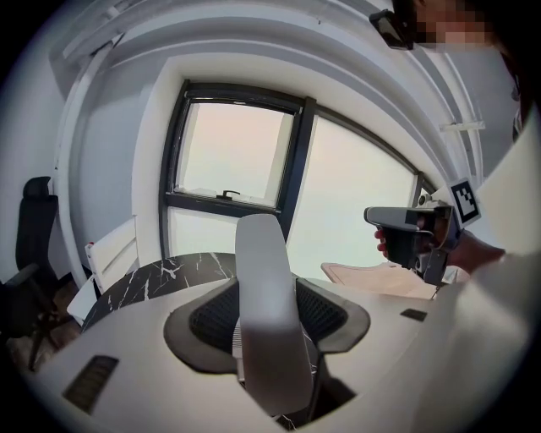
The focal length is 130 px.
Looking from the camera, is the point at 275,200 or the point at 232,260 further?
the point at 275,200

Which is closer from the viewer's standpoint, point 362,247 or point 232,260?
point 232,260

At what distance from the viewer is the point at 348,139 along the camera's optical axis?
90.1 centimetres

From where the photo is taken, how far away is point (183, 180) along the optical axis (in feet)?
2.765

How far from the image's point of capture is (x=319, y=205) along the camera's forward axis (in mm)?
1000

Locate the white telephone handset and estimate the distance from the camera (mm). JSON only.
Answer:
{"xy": [268, 315], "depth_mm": 82}

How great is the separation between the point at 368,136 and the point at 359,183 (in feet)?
1.438

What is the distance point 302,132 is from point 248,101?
16.90 inches

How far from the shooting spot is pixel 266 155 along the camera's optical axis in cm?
88.0

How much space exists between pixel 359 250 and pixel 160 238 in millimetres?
1851

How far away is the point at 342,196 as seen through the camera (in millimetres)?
1010

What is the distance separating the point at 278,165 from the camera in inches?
35.72

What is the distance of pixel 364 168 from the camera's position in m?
0.977

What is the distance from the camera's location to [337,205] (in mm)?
1023

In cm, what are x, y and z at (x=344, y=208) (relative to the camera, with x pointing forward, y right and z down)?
(103.5, 66.4, -6.6)

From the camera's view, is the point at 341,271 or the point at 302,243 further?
the point at 302,243

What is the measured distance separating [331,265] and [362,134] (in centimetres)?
112.8

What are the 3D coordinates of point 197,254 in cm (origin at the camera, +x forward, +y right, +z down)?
(56.2, -35.2, 18.7)
